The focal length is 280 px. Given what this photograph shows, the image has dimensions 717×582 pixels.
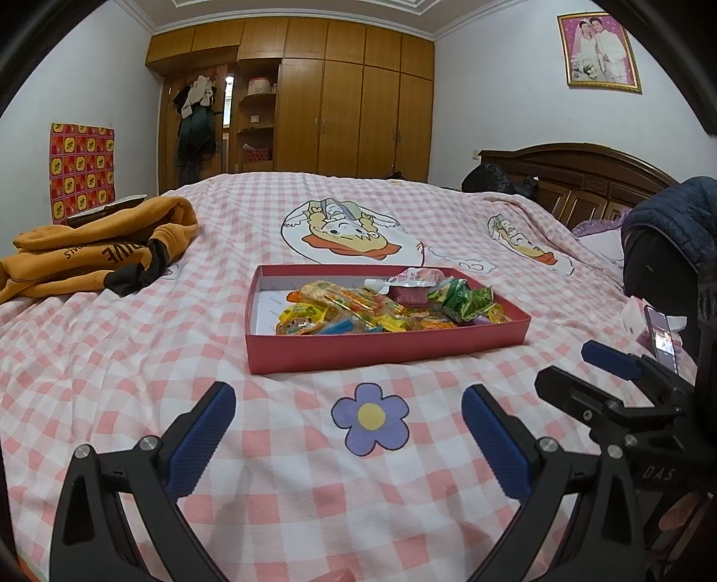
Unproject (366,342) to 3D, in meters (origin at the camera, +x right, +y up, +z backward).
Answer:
(0.014, -0.026, -0.197)

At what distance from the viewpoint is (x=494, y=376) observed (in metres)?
0.202

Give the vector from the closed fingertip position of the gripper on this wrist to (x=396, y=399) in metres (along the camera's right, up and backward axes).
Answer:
(0.034, -0.029, -0.046)

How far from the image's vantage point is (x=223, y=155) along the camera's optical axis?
247.2cm

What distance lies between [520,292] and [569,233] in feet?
2.389

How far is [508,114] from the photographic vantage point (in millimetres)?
1409

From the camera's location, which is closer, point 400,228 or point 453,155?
point 400,228

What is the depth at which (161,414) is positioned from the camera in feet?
0.415

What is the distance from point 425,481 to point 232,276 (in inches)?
12.07

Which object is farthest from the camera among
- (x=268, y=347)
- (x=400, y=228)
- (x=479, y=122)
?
(x=479, y=122)

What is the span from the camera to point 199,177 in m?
2.460

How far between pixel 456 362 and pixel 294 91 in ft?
9.196

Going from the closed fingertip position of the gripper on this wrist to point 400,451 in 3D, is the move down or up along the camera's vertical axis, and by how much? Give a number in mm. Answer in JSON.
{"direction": "down", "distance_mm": 51}

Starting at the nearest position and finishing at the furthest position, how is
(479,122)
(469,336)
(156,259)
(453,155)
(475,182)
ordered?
1. (469,336)
2. (156,259)
3. (475,182)
4. (479,122)
5. (453,155)

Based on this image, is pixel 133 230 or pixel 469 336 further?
pixel 133 230

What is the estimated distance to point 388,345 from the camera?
0.667 ft

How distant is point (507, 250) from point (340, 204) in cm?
45.4

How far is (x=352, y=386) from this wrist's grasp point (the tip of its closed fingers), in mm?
56

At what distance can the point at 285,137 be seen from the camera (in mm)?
2213

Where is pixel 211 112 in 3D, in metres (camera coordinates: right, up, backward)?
(-1.413, 2.025, -2.077)

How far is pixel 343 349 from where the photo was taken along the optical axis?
0.195 meters

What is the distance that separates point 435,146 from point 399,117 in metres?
0.496

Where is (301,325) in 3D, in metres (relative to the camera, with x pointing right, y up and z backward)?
(-0.038, -0.016, -0.229)

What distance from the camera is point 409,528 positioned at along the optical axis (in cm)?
9.8

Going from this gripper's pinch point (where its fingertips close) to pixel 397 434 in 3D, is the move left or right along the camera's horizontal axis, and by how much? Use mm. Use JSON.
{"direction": "right", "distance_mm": 31}

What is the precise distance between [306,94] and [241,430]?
9.308ft
